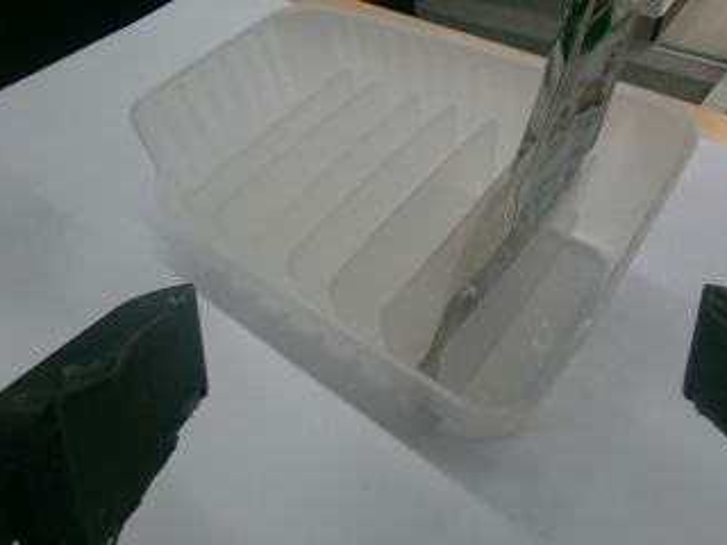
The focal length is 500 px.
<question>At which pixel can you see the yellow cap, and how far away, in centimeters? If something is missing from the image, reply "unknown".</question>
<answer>unknown</answer>
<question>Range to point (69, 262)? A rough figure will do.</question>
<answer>32 cm</answer>
